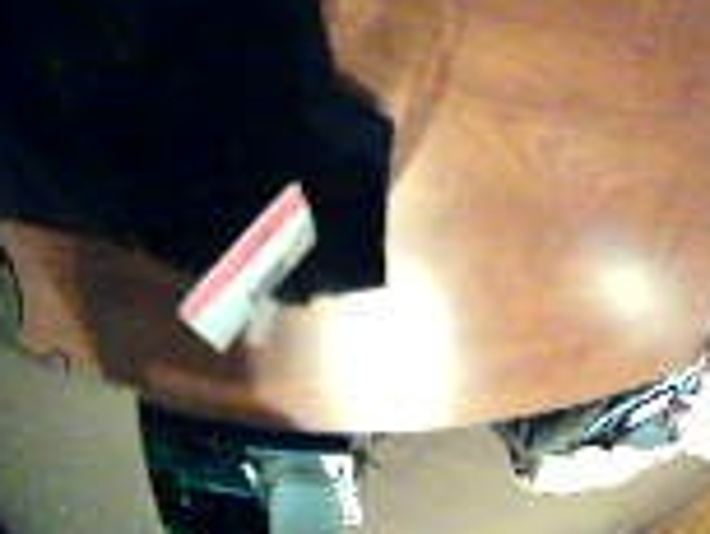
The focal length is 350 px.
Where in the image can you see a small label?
(252, 267)

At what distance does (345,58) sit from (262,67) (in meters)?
0.053

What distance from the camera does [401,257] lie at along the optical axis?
26.4 centimetres

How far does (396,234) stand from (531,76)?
15.1cm

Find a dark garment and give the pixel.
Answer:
(136, 48)

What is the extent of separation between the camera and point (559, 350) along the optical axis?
0.312 metres

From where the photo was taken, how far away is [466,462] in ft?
5.250

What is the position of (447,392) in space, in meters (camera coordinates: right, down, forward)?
(0.078, 0.120, 0.330)

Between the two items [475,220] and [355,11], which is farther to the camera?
[475,220]

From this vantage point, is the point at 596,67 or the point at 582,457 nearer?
the point at 596,67

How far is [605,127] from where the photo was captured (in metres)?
0.208

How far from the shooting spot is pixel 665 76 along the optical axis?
0.180m

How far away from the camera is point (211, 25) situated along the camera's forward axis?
0.629ft

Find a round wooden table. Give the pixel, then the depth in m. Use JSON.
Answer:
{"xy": [573, 48], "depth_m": 0.181}

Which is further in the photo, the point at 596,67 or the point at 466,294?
the point at 466,294

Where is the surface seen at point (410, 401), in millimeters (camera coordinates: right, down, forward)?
(44, 126, 334)

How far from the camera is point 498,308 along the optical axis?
0.286 m

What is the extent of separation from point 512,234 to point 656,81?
0.617ft

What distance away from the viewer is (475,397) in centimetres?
33.5

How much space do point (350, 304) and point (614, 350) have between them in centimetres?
28.4
